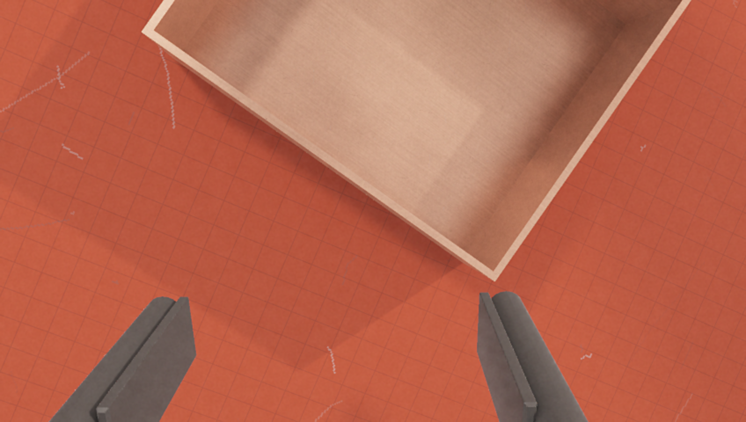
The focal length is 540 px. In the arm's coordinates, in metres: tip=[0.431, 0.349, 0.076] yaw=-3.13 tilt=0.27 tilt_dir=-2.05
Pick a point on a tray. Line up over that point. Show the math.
Tray: at (429, 96)
Going straight down, the gripper lands at: (323, 258)
Gap right in the image ≈ 0.042 m
Gap up in the image ≈ 0.061 m
Image right, in the arm's axes = (cos(yaw), sin(yaw)) = (cos(-3.13), sin(-3.13)) = (-1.000, -0.012)
Image up, in the arm's axes = (-sin(yaw), cos(yaw)) = (0.012, -1.000)
Move = gap right * image right + gap up * image up = 0.042 * (-1.000, -0.012) + 0.061 * (0.012, -1.000) = (-0.041, -0.062) m
Target = tip + move = (0.431, 0.349) + (-0.041, -0.062) = (0.390, 0.287) m
Length of the move = sqrt((-0.041)^2 + (-0.062)^2) = 0.074 m
Lined up to begin with (within 0.02 m)? 0.074 >= 0.02, so no
